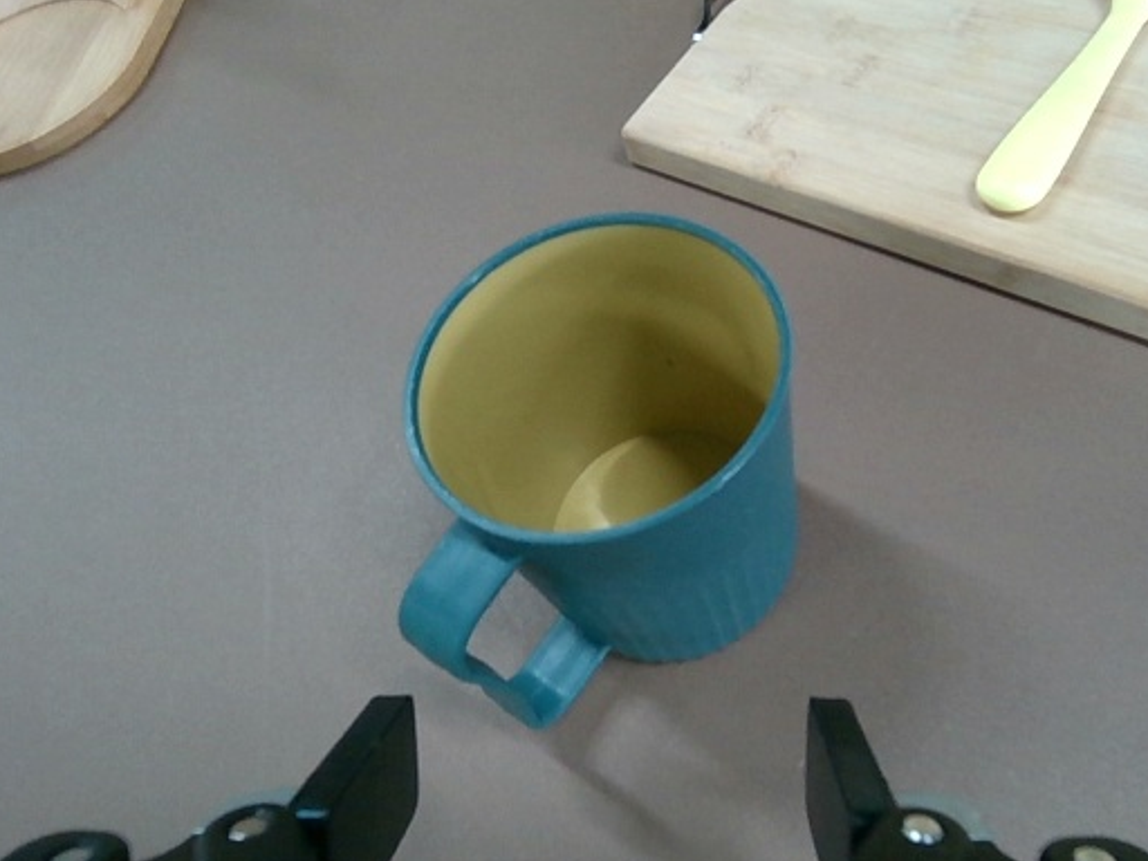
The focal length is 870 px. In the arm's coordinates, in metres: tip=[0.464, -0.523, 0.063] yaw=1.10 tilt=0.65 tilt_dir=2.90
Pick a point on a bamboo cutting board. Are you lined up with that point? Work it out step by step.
Bamboo cutting board: at (844, 102)
Where the gripper would land, going straight down: (672, 814)
Error right in the image ≈ 0.072 m
Error up in the image ≈ 0.238 m
Image right, in the arm's axes = (cos(yaw), sin(yaw)) = (cos(1.10), sin(1.10)) = (0.454, 0.891)
Image up, in the arm's axes = (-sin(yaw), cos(yaw)) = (-0.891, 0.454)
Move = error right × image right + error up × image up = 0.072 × (0.454, 0.891) + 0.238 × (-0.891, 0.454) = (-0.179, 0.172) m
Goal = tip + move = (0.464, -0.523) + (-0.179, 0.172) = (0.285, -0.351) m
Length of the move = √((-0.179)² + 0.172²) = 0.248 m
Lined up (within 0.02 m)? 0.248 ≥ 0.02, so no
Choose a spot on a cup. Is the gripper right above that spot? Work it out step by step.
Cup: at (599, 382)
Where the gripper would land, going straight down: (672, 814)
Error right in the image ≈ -0.012 m
Error up in the image ≈ 0.109 m
Image right, in the arm's axes = (cos(yaw), sin(yaw)) = (cos(1.10), sin(1.10)) = (0.454, 0.891)
Image up, in the arm's axes = (-sin(yaw), cos(yaw)) = (-0.891, 0.454)
Move = error right × image right + error up × image up = -0.012 × (0.454, 0.891) + 0.109 × (-0.891, 0.454) = (-0.103, 0.039) m
Goal = tip + move = (0.464, -0.523) + (-0.103, 0.039) = (0.361, -0.484) m
Length of the move = √((-0.103)² + 0.039²) = 0.110 m
Lined up (within 0.02 m)? 0.110 ≥ 0.02, so no
